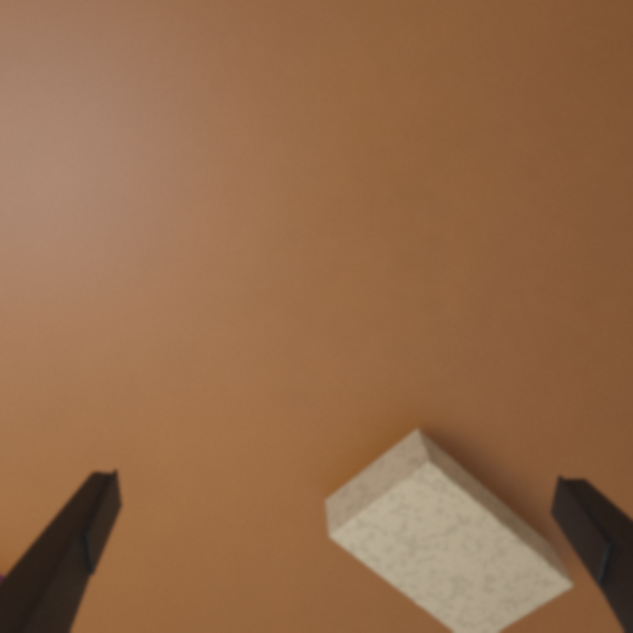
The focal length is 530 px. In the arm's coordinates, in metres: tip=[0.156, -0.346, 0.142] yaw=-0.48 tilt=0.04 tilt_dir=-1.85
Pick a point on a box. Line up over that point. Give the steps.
Box: at (445, 540)
Where the gripper would land: (311, 308)
Gap right in the picture: about 0.057 m
Gap up in the picture: about -0.096 m
Picture right, in the arm's axes = (cos(yaw), sin(yaw)) = (cos(-0.48), sin(-0.48)) = (0.887, -0.462)
Picture up, in the arm's axes = (-sin(yaw), cos(yaw)) = (0.462, 0.887)
Move = gap right * picture right + gap up * picture up = 0.057 * (0.887, -0.462) + (-0.096) * (0.462, 0.887) = (0.006, -0.111) m
New position = tip + move = (0.156, -0.346) + (0.006, -0.111) = (0.162, -0.457) m
Distance to move = sqrt(0.006^2 + (-0.111)^2) = 0.111 m
Lined up already (within 0.02 m)? 0.111 >= 0.02, so no
